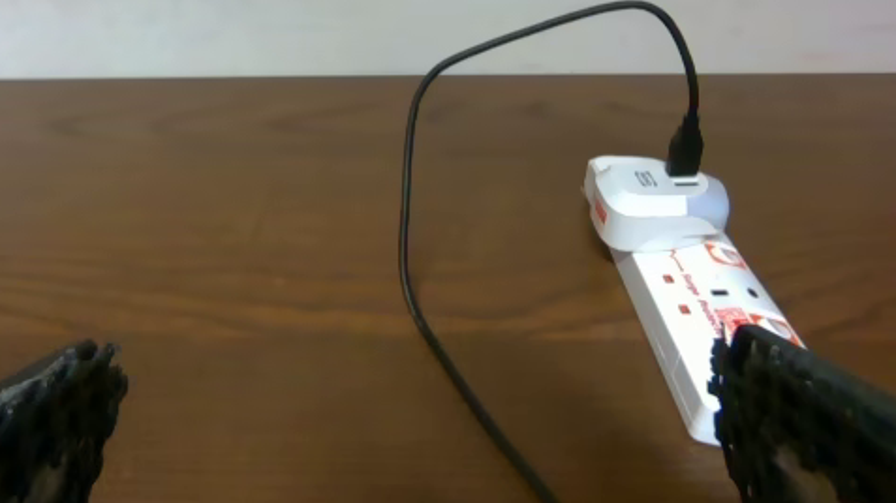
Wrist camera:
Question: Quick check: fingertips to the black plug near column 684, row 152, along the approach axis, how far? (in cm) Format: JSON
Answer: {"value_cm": 24.0}

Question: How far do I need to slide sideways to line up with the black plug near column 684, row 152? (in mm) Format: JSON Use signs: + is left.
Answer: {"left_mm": -155}

